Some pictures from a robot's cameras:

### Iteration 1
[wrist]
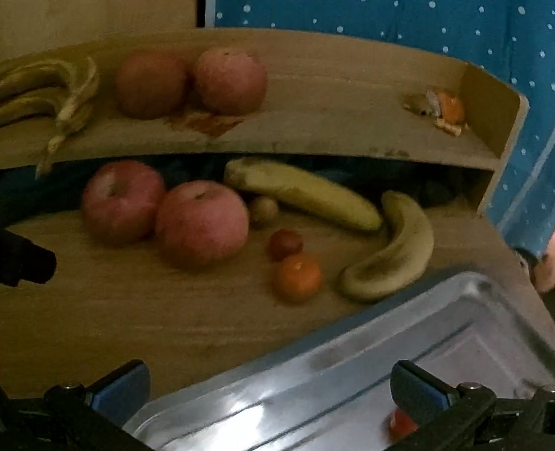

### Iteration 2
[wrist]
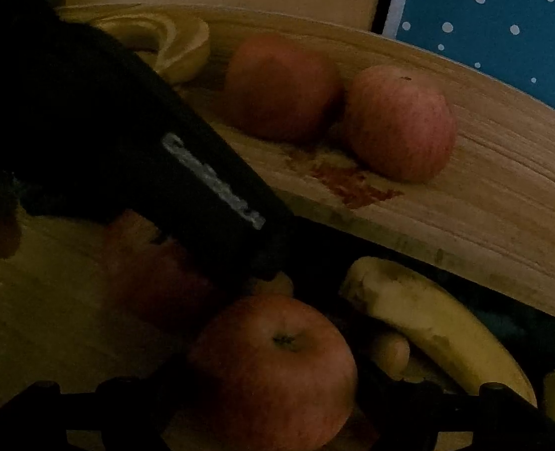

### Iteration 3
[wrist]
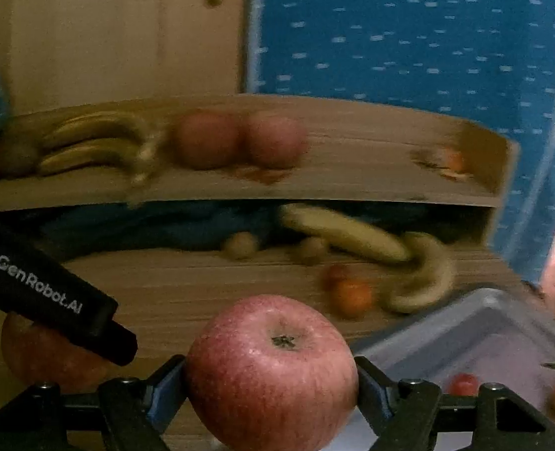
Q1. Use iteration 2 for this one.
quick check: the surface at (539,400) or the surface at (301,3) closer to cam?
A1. surface at (539,400)

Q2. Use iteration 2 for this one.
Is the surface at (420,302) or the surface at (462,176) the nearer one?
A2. surface at (420,302)

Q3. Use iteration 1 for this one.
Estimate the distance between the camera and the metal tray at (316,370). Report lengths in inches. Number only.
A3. 8

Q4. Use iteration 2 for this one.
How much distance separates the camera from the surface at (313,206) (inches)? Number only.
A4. 7

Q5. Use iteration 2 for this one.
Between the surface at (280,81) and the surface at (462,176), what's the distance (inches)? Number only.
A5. 5

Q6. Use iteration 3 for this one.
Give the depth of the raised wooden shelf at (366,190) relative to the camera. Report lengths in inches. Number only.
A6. 15

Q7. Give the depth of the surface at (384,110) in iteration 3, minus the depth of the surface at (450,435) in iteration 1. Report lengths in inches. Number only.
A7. 15

